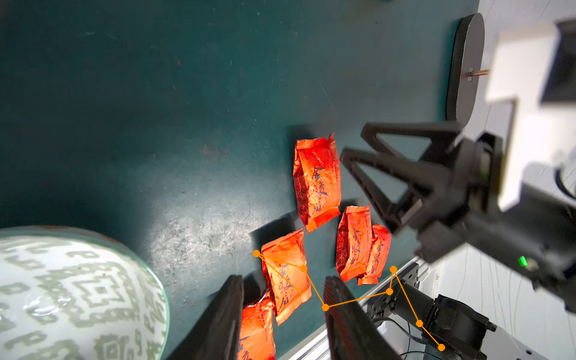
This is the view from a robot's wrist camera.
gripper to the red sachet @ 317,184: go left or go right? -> Right.
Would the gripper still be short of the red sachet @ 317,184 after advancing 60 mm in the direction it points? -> Yep.
